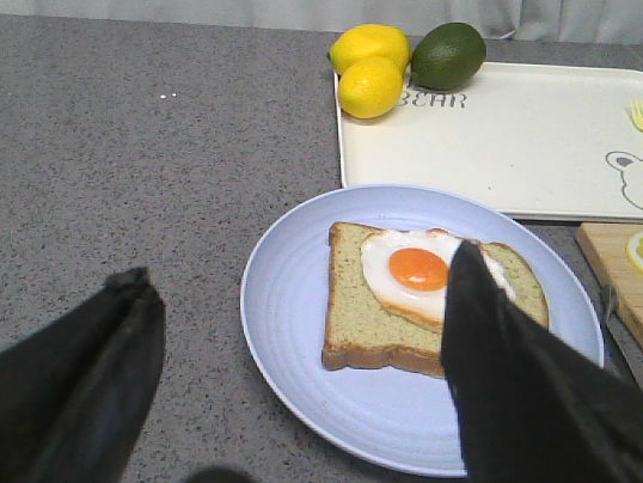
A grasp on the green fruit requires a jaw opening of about 3.0 inches.
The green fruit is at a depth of 23.9 inches.
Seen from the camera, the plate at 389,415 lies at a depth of 13.5 inches.
